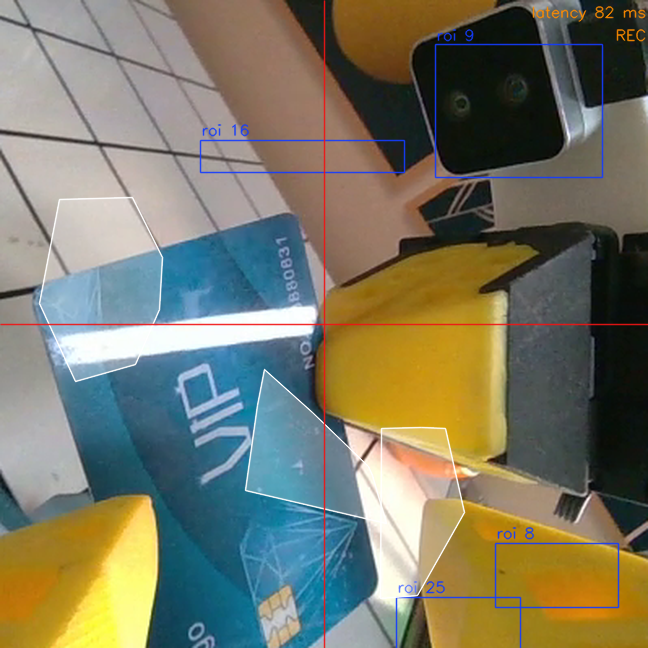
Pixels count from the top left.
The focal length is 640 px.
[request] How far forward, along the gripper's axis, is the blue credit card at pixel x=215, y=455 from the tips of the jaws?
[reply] 0.022 metres
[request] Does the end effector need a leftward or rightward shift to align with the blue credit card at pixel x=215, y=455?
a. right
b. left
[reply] b
